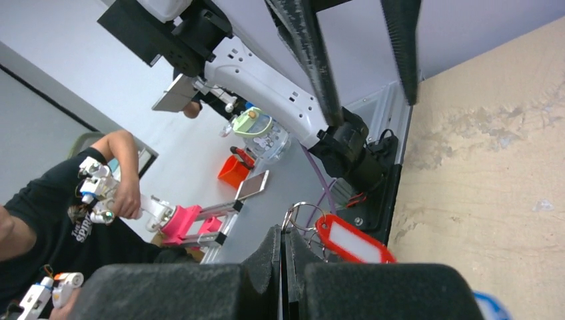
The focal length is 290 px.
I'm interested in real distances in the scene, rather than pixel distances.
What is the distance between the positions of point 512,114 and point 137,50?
116.2 centimetres

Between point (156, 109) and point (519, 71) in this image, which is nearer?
point (519, 71)

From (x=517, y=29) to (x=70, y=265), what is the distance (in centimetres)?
122.8

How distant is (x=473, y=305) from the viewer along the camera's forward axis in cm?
3.2

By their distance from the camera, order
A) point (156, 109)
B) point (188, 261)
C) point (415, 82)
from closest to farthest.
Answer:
point (415, 82)
point (188, 261)
point (156, 109)

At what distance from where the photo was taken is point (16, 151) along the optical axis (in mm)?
1980

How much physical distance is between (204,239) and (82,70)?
2.137 meters

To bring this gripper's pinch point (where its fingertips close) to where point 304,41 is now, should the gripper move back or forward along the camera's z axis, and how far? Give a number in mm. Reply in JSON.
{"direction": "back", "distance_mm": 26}

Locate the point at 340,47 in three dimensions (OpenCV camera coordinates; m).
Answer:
(0.118, -0.264, 0.651)

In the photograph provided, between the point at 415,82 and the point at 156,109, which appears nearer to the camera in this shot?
the point at 415,82

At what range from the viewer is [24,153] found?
200.8 centimetres

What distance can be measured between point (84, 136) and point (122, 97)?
0.428 m

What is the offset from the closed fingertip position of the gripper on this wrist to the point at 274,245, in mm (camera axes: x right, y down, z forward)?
(-3, 2, -48)

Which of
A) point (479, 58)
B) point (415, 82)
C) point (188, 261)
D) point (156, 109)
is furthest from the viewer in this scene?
point (156, 109)

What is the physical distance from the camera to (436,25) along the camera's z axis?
53.7cm

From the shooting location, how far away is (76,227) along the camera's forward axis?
88.1cm

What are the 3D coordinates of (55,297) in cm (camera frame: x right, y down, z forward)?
(-56.4, 32.5, 69.4)

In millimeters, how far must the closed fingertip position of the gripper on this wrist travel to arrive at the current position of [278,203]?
573

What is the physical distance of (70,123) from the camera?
220.9 cm

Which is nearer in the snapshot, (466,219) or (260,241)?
(466,219)

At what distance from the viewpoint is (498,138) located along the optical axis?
0.390 m

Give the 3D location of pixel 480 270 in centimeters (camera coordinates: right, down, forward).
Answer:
(20.7, 11.4, 30.7)

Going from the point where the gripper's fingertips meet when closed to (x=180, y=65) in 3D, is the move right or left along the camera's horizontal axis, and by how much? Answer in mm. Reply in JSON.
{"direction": "left", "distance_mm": 150}

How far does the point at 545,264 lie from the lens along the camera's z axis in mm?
271

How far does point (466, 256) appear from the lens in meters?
0.327

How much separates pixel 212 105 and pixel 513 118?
1.484 m

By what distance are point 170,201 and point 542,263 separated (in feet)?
8.775
